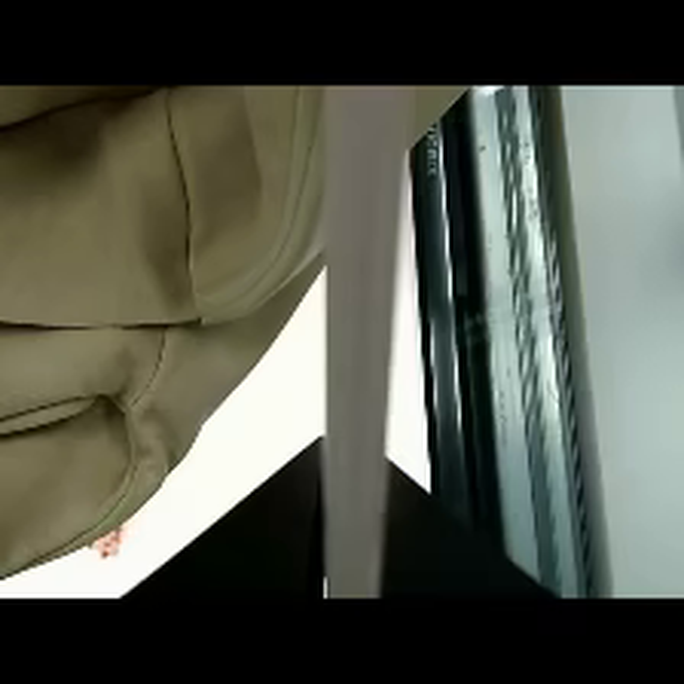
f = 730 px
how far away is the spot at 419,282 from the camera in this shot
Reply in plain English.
The spot at 419,282 sits 31.6cm from the camera.
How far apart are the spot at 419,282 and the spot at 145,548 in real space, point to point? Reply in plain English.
From the spot at 419,282 to the spot at 145,548 it is 15.6cm.
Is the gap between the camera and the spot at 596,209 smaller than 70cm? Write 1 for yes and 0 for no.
1
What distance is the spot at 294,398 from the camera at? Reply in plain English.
The spot at 294,398 is at a depth of 29.3cm.
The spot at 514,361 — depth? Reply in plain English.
From the lens, the spot at 514,361 is about 31.5cm away.
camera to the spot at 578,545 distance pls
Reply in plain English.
Along the camera's viewing axis, the spot at 578,545 is 30.7cm out.
